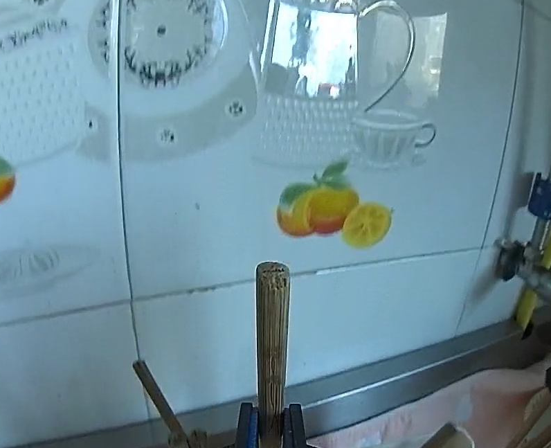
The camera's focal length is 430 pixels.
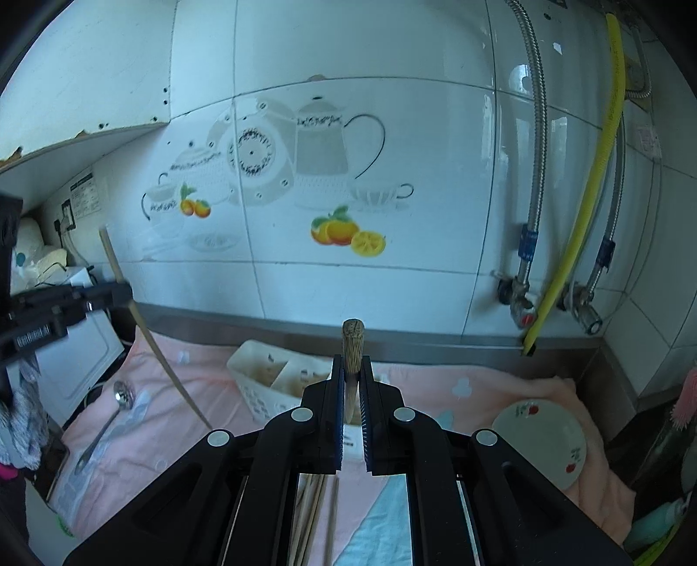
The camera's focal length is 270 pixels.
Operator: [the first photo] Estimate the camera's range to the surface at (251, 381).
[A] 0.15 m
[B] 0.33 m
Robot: B
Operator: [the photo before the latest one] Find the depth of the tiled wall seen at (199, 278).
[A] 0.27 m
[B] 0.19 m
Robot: A
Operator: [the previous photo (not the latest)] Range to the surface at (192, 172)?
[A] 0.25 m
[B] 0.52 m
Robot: A
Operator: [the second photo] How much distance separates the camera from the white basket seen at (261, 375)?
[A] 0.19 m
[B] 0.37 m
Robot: B
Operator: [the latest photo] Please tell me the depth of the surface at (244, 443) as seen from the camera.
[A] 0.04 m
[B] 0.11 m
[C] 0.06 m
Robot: C
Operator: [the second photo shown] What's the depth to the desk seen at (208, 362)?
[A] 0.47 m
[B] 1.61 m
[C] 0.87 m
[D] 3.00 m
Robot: A
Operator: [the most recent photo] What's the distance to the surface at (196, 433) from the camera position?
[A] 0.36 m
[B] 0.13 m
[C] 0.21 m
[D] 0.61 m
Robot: A
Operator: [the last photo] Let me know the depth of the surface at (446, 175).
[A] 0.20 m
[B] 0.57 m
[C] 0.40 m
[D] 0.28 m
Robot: D
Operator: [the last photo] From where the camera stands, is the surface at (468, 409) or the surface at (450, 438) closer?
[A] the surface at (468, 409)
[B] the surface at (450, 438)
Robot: B
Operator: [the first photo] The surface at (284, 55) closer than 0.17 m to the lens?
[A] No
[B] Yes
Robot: A
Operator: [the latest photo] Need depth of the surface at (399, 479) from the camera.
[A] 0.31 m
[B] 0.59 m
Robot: A
